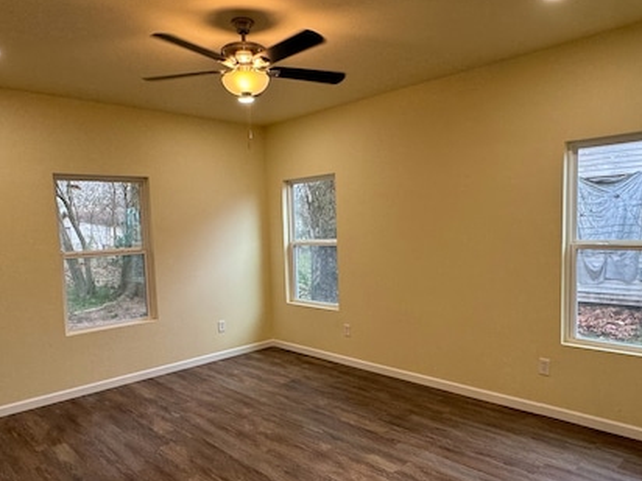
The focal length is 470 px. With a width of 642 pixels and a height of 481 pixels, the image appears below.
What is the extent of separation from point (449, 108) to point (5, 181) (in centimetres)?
368

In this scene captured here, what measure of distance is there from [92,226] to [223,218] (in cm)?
135

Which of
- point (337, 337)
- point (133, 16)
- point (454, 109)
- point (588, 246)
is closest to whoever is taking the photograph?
point (133, 16)

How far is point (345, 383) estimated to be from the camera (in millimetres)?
4303

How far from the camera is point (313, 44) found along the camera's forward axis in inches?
95.5

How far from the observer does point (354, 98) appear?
15.0ft

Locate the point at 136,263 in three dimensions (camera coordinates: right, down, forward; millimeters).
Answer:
(-1858, 245, 4690)

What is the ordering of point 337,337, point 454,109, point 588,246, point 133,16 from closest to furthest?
point 133,16 → point 588,246 → point 454,109 → point 337,337

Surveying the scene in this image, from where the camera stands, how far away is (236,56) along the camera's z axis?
2.77 m

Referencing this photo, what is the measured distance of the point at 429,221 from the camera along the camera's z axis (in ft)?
13.4

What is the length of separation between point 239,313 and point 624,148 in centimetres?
402

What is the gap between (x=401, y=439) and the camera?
10.3 feet

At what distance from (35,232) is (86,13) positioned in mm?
2123

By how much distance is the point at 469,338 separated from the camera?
3.83 meters

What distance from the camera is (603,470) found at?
265 cm

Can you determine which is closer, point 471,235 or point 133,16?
point 133,16

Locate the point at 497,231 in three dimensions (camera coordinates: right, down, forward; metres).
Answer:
(1.38, -0.07, 3.63)

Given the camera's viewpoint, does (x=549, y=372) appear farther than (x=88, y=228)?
No

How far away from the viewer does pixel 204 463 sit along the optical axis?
2.90m

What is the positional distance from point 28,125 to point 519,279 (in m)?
4.17

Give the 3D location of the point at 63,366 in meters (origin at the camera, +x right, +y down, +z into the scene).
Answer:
(-2.30, 1.13, 4.10)

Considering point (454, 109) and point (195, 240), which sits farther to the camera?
point (195, 240)

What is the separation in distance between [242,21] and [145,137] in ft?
7.50
